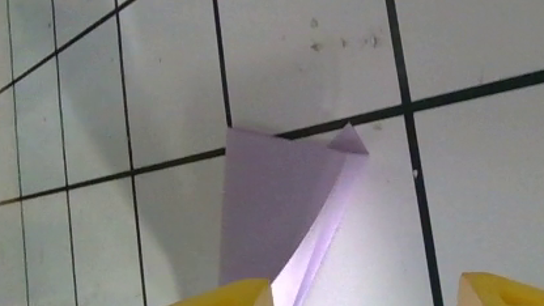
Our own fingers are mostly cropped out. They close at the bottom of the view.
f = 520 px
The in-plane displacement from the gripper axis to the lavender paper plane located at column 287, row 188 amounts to 29 mm to the left and 52 mm down.
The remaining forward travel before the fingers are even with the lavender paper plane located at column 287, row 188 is 111 mm.
